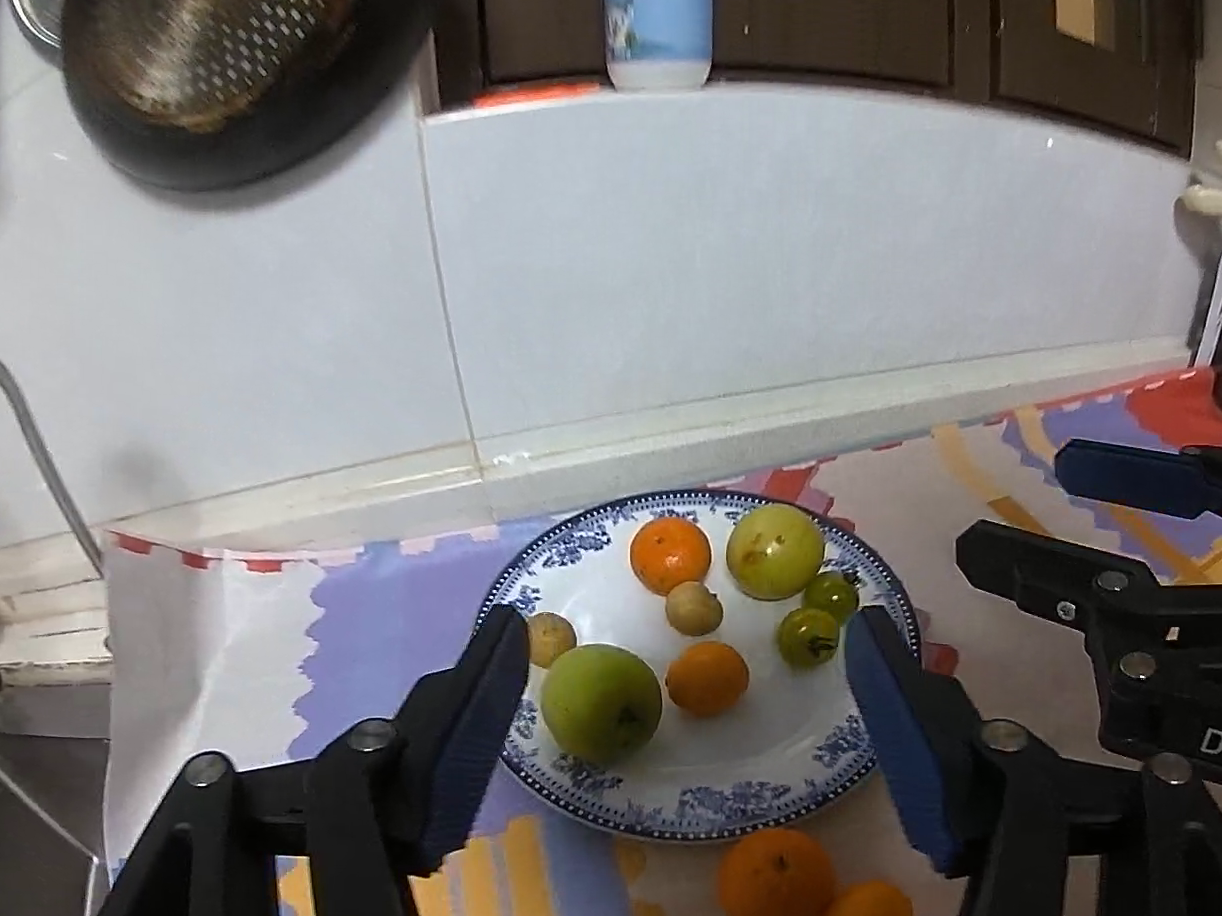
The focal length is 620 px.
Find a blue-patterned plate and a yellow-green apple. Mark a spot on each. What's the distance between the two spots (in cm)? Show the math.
Blue-patterned plate: at (795, 790), depth ≈ 21.2 cm
Yellow-green apple: at (775, 552), depth ≈ 29.0 cm
Gap in the image plane ≈ 8.5 cm
Depth gap = 29.0 - 21.2 = 7.8 cm
Total distance = √(gap in the image plane² + depth gap²) = √(8.5² + 7.8²) = 11.5 cm
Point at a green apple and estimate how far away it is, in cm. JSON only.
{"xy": [602, 702], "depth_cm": 21.9}
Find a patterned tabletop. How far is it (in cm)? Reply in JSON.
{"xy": [225, 680], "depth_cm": 25.8}
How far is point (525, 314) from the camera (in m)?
0.318
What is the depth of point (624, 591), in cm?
32.2
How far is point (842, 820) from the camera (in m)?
0.209
